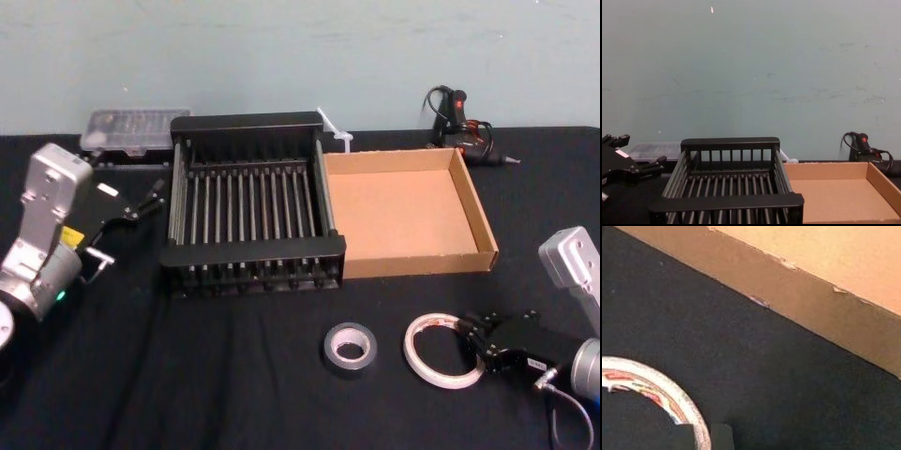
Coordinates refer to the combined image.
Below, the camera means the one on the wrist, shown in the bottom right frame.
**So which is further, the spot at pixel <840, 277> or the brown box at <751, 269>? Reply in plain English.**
Between the brown box at <751, 269> and the spot at pixel <840, 277>, the one that lies farther from the camera is the spot at pixel <840, 277>.

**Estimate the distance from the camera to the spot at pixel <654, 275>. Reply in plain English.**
The distance between the lens and the spot at pixel <654, 275> is 0.237 m.

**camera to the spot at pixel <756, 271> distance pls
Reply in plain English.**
The camera depth at the spot at pixel <756, 271> is 0.213 m.

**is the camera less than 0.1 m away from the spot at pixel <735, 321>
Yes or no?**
no

